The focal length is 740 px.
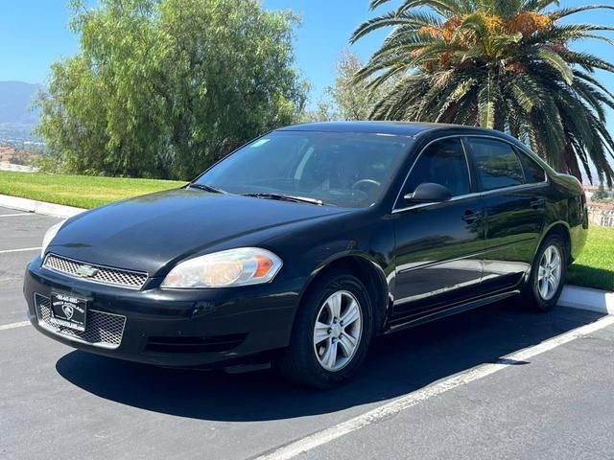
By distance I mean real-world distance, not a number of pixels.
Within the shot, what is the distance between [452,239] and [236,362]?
1.92 meters

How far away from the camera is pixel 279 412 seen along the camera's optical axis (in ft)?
13.1

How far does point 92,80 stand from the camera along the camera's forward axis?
107 feet

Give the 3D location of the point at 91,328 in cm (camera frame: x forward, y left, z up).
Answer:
(395, 115, -52)

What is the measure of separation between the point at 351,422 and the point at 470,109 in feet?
44.5

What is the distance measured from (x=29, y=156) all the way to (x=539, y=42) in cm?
3081

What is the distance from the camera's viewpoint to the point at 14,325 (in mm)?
5406

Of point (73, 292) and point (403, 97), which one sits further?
point (403, 97)

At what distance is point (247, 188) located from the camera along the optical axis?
5184 mm

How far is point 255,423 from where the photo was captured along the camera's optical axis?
12.5 ft

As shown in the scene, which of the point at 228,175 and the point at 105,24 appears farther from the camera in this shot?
the point at 105,24

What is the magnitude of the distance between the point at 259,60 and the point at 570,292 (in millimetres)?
27114

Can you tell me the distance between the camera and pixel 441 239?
5008mm

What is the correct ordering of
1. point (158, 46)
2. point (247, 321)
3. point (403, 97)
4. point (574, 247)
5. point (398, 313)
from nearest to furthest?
1. point (247, 321)
2. point (398, 313)
3. point (574, 247)
4. point (403, 97)
5. point (158, 46)

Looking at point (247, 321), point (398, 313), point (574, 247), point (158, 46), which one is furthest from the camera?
point (158, 46)

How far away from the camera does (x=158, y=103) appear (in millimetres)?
31594

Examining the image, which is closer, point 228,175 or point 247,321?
point 247,321

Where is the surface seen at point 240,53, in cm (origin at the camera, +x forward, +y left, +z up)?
(3191, 287, 761)

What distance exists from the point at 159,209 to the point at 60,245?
0.65m

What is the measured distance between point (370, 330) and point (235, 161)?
1938 millimetres

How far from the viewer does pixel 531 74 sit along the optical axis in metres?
16.2

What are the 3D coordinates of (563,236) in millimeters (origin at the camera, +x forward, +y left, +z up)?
(6672, -2308, -56)

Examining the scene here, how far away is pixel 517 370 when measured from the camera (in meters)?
4.89
